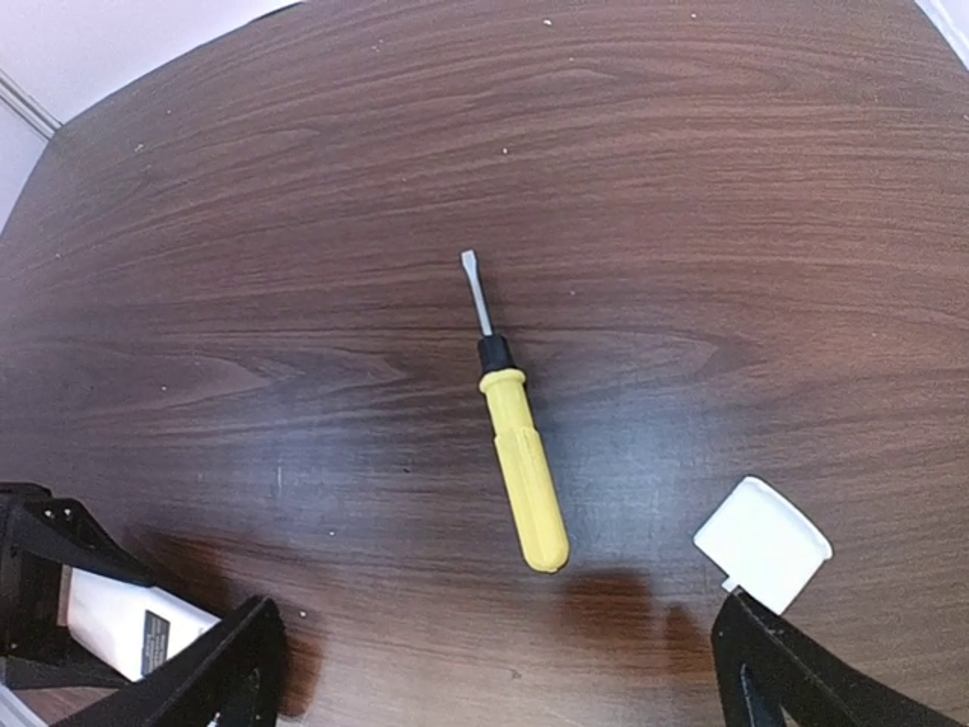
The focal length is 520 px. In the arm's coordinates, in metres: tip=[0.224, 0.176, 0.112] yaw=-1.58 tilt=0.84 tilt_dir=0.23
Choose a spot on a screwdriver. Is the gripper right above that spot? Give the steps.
Screwdriver: pixel (542, 538)
Spot straight below the gripper: (570, 597)
Error right in the picture ≈ -0.007 m
Error up in the picture ≈ 0.024 m
Picture right, in the arm's axes = (cos(yaw), sin(yaw)) = (cos(-1.58), sin(-1.58)) = (-0.009, -1.000)
Picture up, in the arm's axes = (-sin(yaw), cos(yaw)) = (1.000, -0.009)
Move = error right × picture right + error up × picture up = -0.007 × (-0.009, -1.000) + 0.024 × (1.000, -0.009) = (0.024, 0.007) m
Target = tip + move = (0.224, 0.176) + (0.024, 0.007) = (0.248, 0.183) m
Length of the move = √(0.024² + 0.007²) = 0.025 m
Lined up (within 0.02 m)? 0.025 ≥ 0.02, so no
